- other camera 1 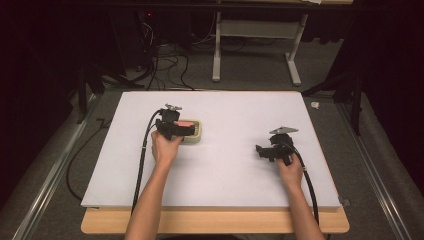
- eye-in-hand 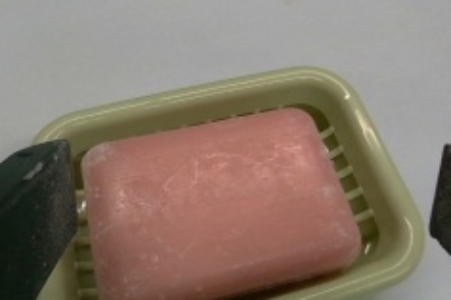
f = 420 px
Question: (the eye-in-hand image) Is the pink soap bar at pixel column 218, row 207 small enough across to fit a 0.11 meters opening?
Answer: Yes.

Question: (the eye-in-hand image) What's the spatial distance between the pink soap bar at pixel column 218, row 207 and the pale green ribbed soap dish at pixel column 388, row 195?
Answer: 0.062 meters.

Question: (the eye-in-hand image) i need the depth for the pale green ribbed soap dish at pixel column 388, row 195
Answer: 0.140 meters.

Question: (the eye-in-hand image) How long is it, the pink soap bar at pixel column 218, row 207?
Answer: 0.074 meters.

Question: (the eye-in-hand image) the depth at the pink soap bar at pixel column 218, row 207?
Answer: 0.120 meters.

